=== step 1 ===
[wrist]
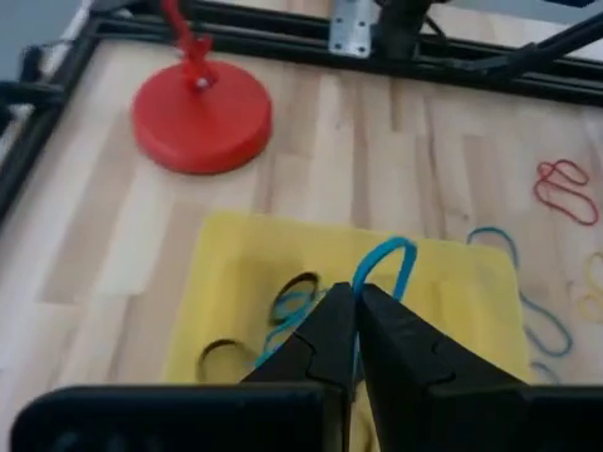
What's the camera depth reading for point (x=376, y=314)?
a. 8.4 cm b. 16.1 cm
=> a. 8.4 cm
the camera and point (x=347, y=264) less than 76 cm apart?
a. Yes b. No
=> a. Yes
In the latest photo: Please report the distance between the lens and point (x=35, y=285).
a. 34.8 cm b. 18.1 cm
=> a. 34.8 cm
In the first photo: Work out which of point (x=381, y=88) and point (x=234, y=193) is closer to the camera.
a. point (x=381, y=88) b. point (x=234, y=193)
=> b. point (x=234, y=193)
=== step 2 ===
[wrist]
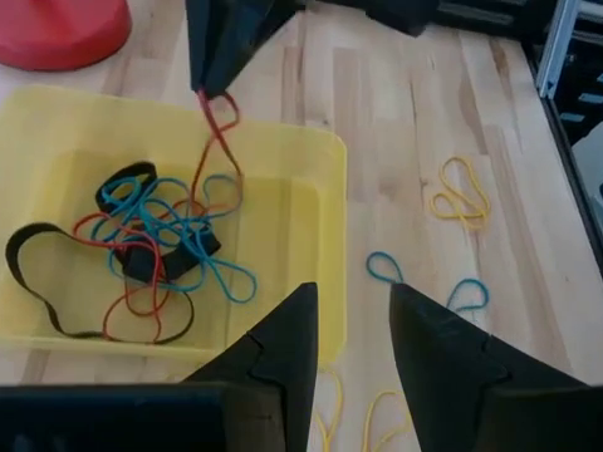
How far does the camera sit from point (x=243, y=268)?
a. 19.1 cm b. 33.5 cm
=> b. 33.5 cm
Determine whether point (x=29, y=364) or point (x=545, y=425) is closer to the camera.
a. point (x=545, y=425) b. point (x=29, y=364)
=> a. point (x=545, y=425)
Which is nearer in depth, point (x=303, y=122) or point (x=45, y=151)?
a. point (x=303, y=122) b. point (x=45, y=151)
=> b. point (x=45, y=151)
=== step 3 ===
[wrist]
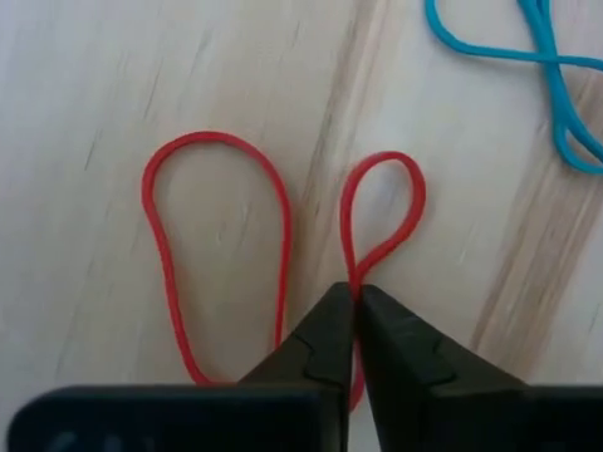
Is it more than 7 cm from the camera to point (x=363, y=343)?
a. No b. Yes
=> b. Yes
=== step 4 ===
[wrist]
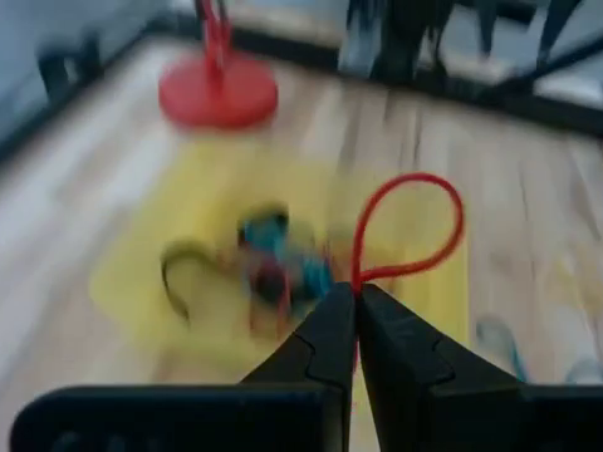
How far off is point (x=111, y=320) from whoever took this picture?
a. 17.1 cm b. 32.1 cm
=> b. 32.1 cm
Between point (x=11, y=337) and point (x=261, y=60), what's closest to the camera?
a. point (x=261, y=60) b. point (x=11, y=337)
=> b. point (x=11, y=337)
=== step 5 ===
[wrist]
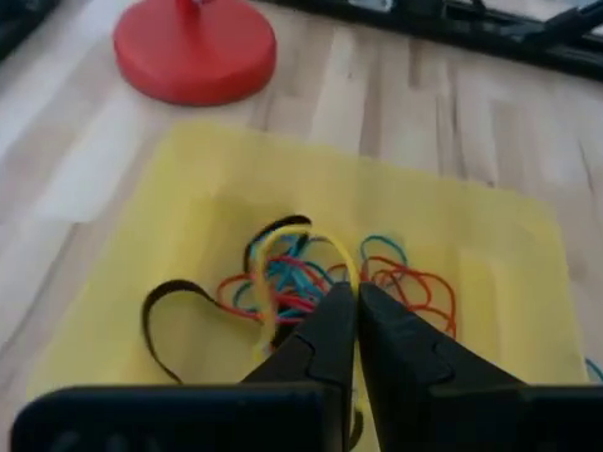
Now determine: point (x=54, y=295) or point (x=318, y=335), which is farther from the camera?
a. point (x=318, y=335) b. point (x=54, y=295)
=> b. point (x=54, y=295)
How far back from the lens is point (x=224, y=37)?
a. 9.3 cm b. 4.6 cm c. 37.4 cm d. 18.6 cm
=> c. 37.4 cm
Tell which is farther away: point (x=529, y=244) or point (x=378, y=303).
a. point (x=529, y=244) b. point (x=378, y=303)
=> a. point (x=529, y=244)
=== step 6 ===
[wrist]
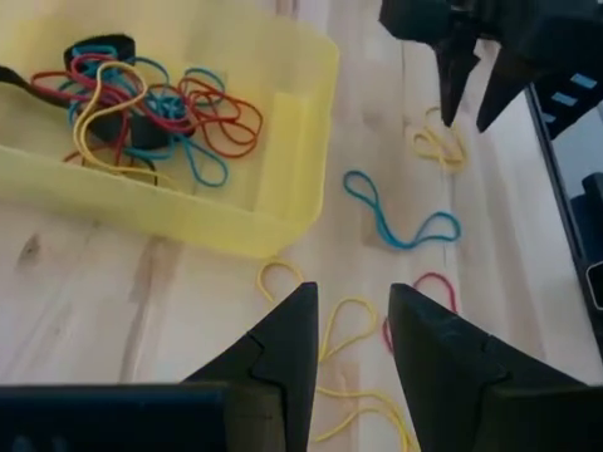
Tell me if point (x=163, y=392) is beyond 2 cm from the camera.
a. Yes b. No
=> a. Yes
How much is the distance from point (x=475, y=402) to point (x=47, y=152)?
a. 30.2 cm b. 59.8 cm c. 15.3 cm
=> a. 30.2 cm
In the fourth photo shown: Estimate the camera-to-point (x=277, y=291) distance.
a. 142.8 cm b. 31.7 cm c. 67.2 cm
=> b. 31.7 cm
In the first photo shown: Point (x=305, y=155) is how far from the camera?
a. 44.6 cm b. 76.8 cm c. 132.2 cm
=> a. 44.6 cm
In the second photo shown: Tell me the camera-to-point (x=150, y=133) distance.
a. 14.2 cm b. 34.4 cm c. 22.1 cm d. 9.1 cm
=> b. 34.4 cm
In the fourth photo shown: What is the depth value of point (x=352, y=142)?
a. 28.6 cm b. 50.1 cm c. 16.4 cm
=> b. 50.1 cm
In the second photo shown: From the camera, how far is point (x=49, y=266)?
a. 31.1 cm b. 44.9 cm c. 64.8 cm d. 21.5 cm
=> a. 31.1 cm
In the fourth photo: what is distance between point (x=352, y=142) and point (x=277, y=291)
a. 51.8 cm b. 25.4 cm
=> b. 25.4 cm
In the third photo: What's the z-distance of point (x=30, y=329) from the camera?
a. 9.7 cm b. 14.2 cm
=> a. 9.7 cm
